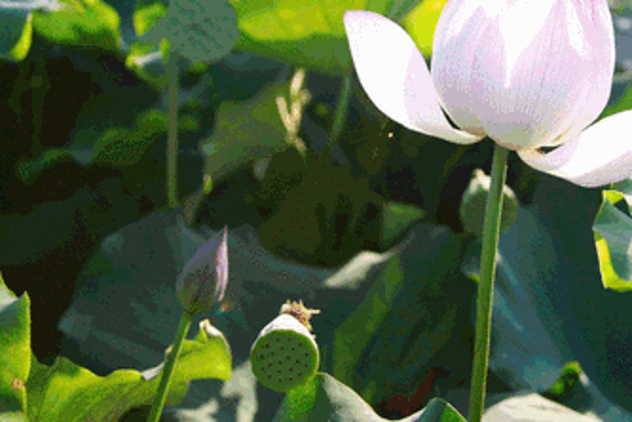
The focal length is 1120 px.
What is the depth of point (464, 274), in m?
1.057
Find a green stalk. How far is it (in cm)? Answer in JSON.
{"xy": [486, 286], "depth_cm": 71.4}
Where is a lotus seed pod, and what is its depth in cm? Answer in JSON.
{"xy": [285, 350], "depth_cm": 71.8}
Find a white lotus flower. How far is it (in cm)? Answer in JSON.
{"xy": [517, 76], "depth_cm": 67.8}
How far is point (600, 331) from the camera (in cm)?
110.6
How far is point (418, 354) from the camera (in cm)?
101.1
